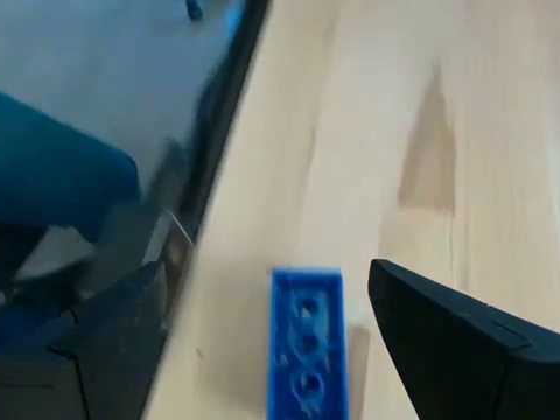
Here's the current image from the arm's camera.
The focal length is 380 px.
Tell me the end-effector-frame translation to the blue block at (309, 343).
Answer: Right: 2.0 cm, down: 5.2 cm and forward: 3.3 cm
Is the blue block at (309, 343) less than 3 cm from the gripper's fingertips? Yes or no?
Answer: No
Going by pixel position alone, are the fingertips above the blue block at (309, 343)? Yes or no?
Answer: Yes
